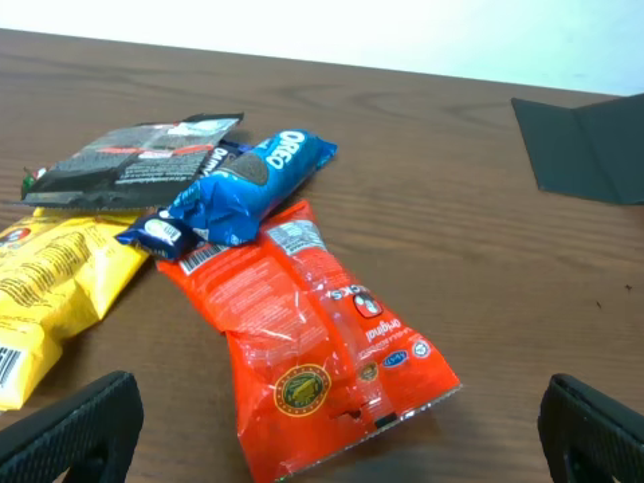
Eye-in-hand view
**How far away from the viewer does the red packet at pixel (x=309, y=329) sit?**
22.4 centimeters

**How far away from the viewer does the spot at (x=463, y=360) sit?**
26.5 centimeters

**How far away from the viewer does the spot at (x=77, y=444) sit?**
7.6 centimeters

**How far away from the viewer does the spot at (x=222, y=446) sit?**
21.8 centimeters

